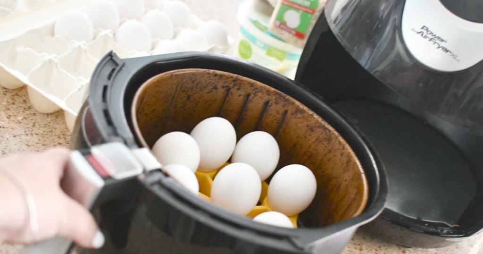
Prompt: How far apart are the spot at 365,49 and the white egg at 214,142 in real space, point to point (millimeters)?
Response: Approx. 171 millimetres.

Prompt: Estimate the distance between the camera and the white egg at 214,142. Answer in millimeters.
Response: Approx. 612 millimetres.

Prompt: Quick one: depth of the spot at 119,32 (millimeters)?
Response: Approx. 800 millimetres.

Prompt: How far does the spot at 365,49 lie from the point of view of this shot (millimeters)?
Response: Approx. 616 millimetres.

Prompt: Farther one, the spot at 423,68 or the spot at 194,215?
Response: The spot at 423,68.

Prompt: Distance, the spot at 423,68 to the spot at 119,32 (millimeters)?
Response: Approx. 390 millimetres.

